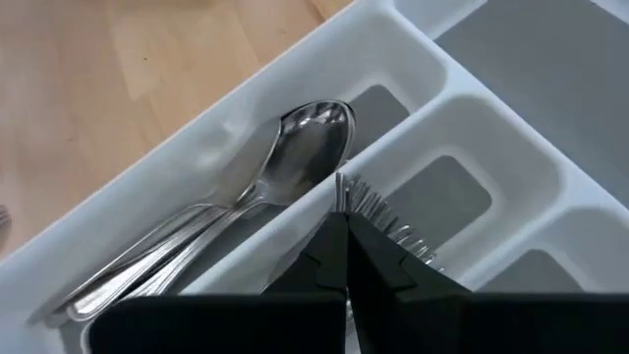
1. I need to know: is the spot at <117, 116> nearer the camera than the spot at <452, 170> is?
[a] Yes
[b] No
[b]
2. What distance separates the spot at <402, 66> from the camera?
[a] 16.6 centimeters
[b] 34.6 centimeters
[a]
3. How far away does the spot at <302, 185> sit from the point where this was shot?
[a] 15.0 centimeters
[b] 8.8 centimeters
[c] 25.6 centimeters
[a]
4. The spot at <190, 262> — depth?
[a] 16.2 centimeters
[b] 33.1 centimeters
[a]
